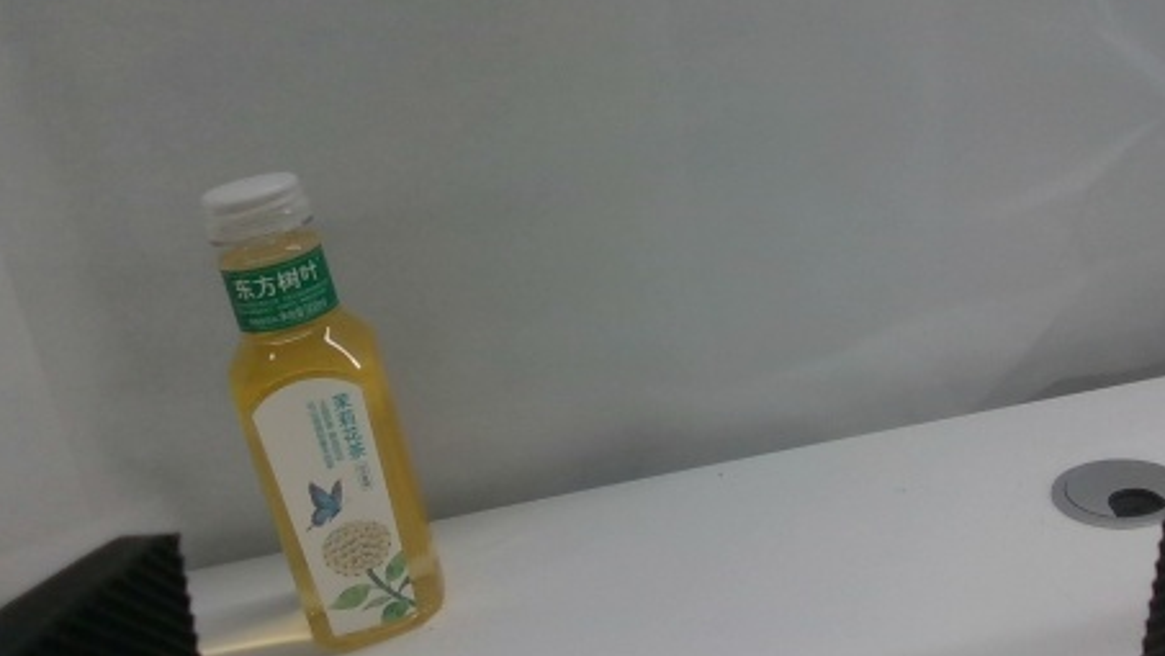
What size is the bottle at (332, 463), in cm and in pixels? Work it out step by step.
Real size: about 21.1 cm
Edges: (244, 181), (387, 635)
Size in pixels = sqrt((387 - 244)^2 + (635 - 181)^2) = 476 px
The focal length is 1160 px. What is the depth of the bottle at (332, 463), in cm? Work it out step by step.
Depth = focal length * real size / size in pixels = 1160 * 21.1 / 476 = 51.4 cm
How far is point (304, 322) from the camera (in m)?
0.488
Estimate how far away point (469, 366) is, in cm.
62.1
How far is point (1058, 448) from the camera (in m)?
0.578
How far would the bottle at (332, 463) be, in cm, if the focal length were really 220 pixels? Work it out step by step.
Depth = focal length * real size / size in pixels = 220 * 21.1 / 476 = 9.8 cm
